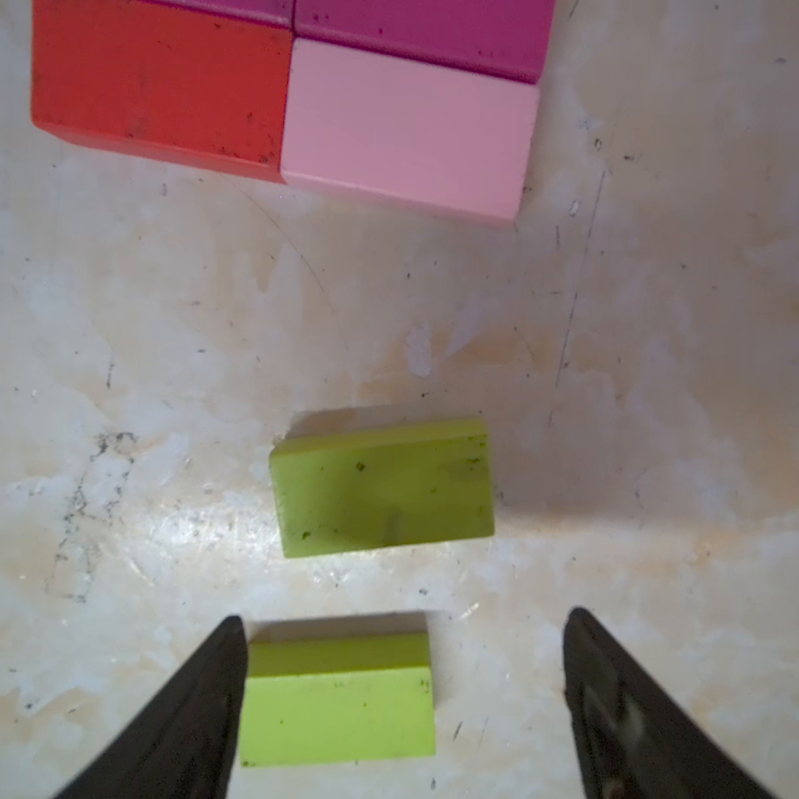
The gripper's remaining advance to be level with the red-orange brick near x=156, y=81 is 63 mm.
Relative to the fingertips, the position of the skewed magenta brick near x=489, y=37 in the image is higher.
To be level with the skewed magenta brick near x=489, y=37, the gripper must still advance 68 mm.
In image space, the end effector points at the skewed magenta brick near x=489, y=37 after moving up.
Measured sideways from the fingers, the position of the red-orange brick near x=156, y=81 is 59 mm left.
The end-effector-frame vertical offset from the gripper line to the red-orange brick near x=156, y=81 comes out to 102 mm up.
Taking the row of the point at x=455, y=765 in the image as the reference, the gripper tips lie above it.
